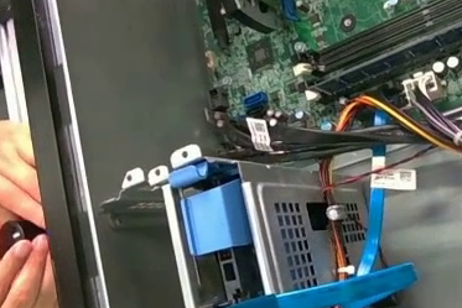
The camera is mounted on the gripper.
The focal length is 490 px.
To get to the blue bracket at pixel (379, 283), what vertical direction in the photo does the blue plastic latch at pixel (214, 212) need to move in? down
Keeping the blue plastic latch where it is, which way must the blue bracket be moved to reach it, right or left? left
Is the blue plastic latch narrow enough to fit between gripper fingers that open to 5 cm? (yes/no) yes
